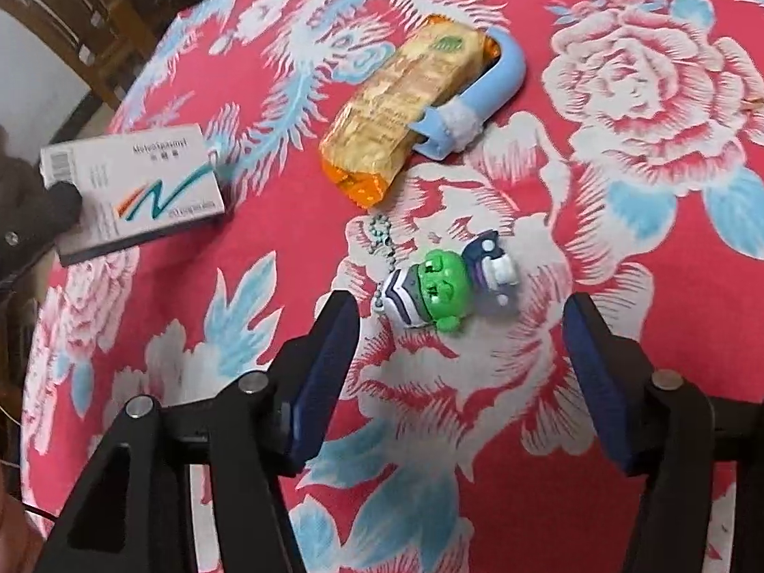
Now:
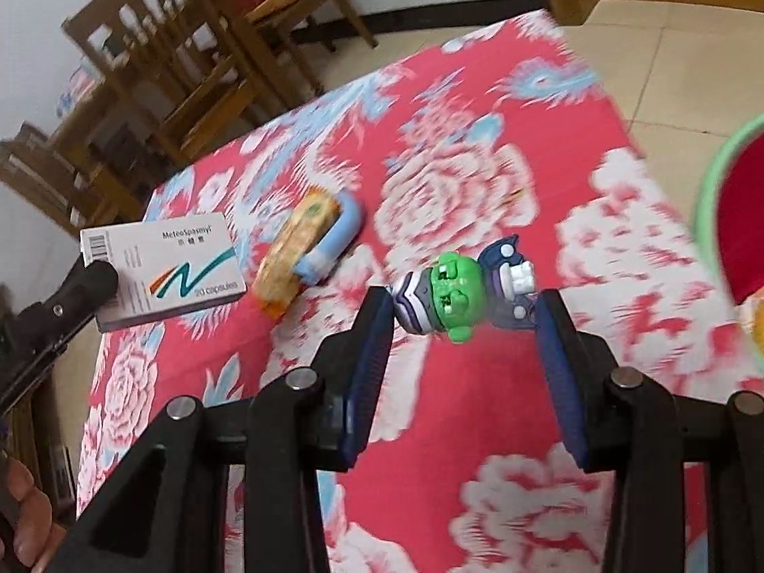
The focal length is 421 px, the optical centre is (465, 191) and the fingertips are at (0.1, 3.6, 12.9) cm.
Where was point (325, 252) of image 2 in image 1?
[474, 108]
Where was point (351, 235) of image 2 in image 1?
[509, 92]
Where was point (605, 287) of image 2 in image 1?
out of view
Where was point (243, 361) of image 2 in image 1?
[284, 269]
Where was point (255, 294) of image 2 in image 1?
[325, 159]
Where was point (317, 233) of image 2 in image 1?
[454, 77]
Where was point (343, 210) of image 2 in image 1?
[501, 52]
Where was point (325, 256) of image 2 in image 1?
[473, 115]
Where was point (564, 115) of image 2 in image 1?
out of view
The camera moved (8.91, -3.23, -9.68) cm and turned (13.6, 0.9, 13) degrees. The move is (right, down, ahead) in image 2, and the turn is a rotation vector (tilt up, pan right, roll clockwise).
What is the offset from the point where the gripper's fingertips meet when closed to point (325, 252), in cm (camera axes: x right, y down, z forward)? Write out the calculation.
Match in image 1: (474, 108)
Lens distortion: small
Corrected for the turn = (474, 108) rotated by (-13.6, -0.9, -13) degrees = (460, 209)
Shift in x = 460 - 325 = 135 px
Pixels from centre = 460 - 465 = -5 px
Depth = (focal length × move right - pixels from centre × move ahead) / shift = (421 × 8.91 - (-5) × (-9.68)) / 135 = (3751.11 - 48.4) / 135 = 3702.71 / 135 = 27.4 cm
Right of the camera ≈ -9.5 cm
Down from the camera ≈ 4.1 cm
From the fingertips = (right, down, depth) - fingertips = (-9.5, 4.1, 27.4) - (0.1, 3.6, 12.9) = (-9.6, 0.5, 14.5) cm
Between the fingers? no
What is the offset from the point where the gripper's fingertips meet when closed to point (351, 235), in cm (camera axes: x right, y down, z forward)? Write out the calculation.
Match in image 1: (509, 92)
Lens distortion: small
Corrected for the turn = (509, 92) rotated by (-13.6, -0.9, -13) degrees = (490, 187)
Shift in x = 490 - 351 = 139 px
Pixels from centre = 490 - 465 = 25 px
Depth = (focal length × move right - pixels from centre × move ahead) / shift = (421 × 8.91 - 25 × (-9.68)) / 139 = (3751.11 - (-242)) / 139 = 3993.11 / 139 = 28.7 cm
Right of the camera ≈ -8.0 cm
Down from the camera ≈ 3.0 cm
From the fingertips = (right, down, depth) - fingertips = (-8.0, 3.0, 28.7) - (0.1, 3.6, 12.9) = (-8.1, -0.6, 15.8) cm
Between the fingers? no
